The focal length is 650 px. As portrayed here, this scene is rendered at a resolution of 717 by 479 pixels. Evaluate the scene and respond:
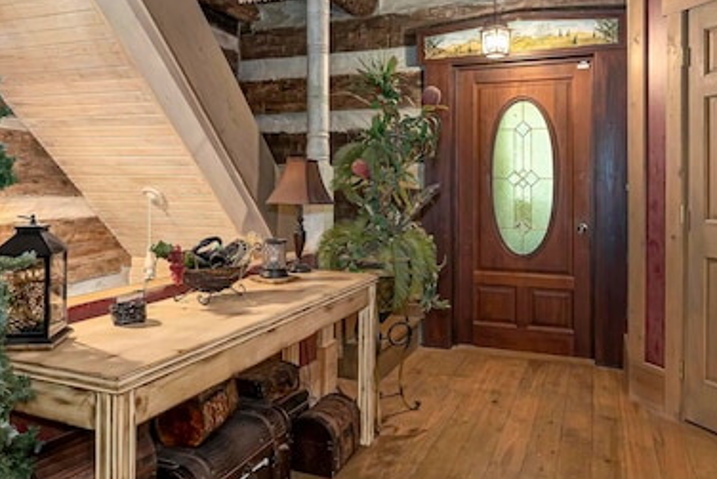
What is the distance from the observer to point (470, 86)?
4.69 m

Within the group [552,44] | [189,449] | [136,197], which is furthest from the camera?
[552,44]

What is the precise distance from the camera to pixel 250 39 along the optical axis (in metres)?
5.00

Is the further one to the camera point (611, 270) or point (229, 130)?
point (611, 270)

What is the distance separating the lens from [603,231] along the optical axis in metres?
4.43

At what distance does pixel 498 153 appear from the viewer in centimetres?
473

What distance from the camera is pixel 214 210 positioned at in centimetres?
322

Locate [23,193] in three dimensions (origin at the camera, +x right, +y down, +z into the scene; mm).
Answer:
(-1559, -214, 2980)

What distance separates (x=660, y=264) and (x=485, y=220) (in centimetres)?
145

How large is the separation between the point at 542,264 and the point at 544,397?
1.14m

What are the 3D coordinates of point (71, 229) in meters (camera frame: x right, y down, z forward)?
(-1.46, -0.05, 3.25)

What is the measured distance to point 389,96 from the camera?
3771 mm

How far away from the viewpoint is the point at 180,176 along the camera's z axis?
9.90ft

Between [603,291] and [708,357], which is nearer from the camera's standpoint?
[708,357]

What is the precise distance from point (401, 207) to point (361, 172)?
15.5 inches

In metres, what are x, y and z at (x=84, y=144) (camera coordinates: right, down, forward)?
(-1.26, -0.44, 2.95)

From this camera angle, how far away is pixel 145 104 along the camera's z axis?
8.62 feet

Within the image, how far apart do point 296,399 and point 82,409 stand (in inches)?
55.2

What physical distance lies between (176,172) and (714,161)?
256 cm

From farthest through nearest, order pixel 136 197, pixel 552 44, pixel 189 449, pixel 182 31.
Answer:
pixel 552 44 > pixel 136 197 > pixel 182 31 > pixel 189 449

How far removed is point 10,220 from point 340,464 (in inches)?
71.4

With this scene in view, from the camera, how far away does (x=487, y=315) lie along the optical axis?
4.80 meters

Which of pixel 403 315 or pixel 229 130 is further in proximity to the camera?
pixel 403 315
